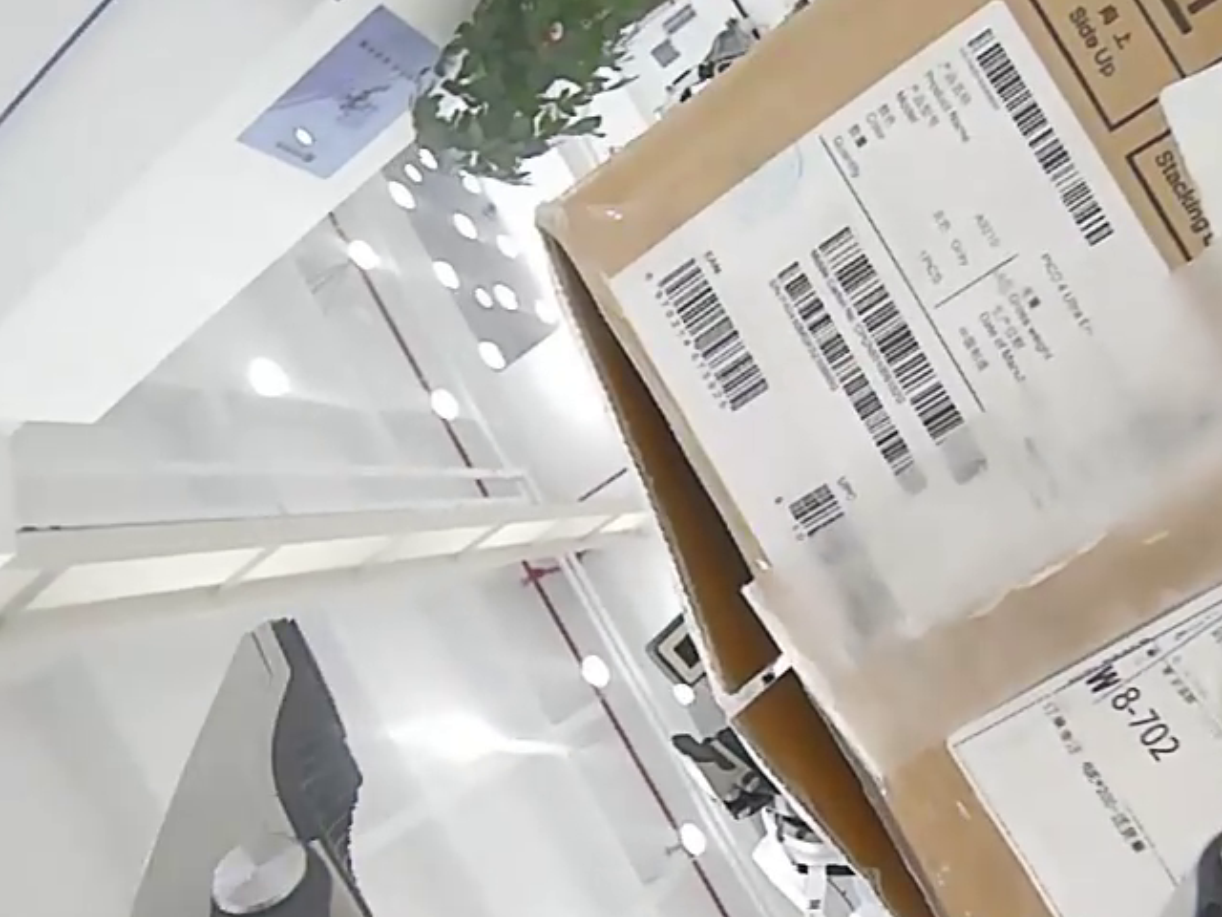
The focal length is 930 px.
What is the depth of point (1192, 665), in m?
0.18
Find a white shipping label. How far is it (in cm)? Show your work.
Location: (942, 274)
Endpoints: (711, 458), (1127, 204)
Span in pixels = √((1127 - 711)² + (458 - 204)²) = 487 px
True span ≈ 9.8 cm
Distance from the camera = focal length · true span / span in pixels = 930 · 9.8 / 487 = 18.7 cm
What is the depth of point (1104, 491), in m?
0.18
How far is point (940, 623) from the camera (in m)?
0.20
